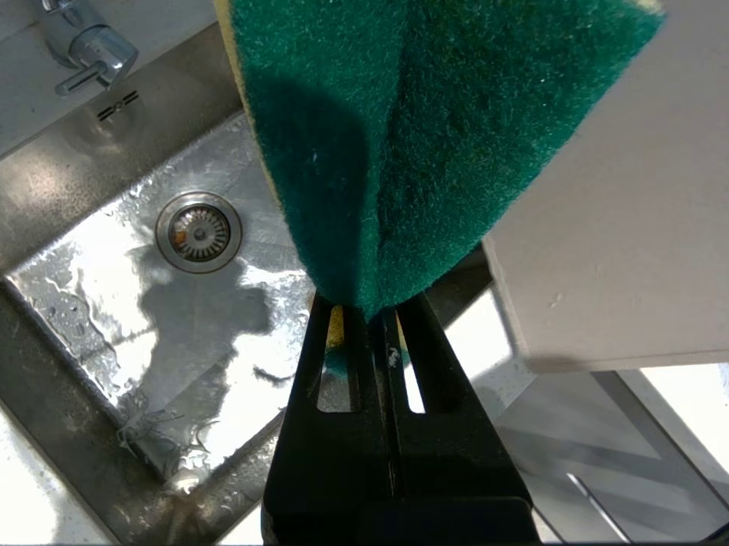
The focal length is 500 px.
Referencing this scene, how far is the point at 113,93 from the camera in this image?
49.3 cm

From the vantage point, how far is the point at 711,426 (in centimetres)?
57.6

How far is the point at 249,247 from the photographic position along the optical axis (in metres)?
0.711

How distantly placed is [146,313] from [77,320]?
0.088 meters

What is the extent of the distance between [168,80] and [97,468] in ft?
1.374

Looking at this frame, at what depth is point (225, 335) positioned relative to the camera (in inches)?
26.69

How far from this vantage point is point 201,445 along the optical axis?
638 millimetres

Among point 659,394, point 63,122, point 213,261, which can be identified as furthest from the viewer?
point 213,261

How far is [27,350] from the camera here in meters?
0.532

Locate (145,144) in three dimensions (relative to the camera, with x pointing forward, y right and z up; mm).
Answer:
(622, -283, 165)

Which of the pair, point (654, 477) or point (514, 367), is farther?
point (654, 477)

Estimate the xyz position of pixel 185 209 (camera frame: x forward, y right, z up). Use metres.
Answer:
(0.699, -0.257, 0.091)

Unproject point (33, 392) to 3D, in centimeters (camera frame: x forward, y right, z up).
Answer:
(46.6, -32.9, -11.9)

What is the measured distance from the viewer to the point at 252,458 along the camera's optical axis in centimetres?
64.1

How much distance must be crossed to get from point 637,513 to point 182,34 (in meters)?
0.962

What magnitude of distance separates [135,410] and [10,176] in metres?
0.322

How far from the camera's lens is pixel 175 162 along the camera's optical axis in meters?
0.704

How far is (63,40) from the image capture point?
40.0 centimetres

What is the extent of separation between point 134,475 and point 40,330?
0.764 feet

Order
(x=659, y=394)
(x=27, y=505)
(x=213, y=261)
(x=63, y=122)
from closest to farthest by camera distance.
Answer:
(x=27, y=505), (x=63, y=122), (x=659, y=394), (x=213, y=261)

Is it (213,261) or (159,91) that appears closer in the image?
(159,91)

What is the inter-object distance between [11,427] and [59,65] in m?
0.340
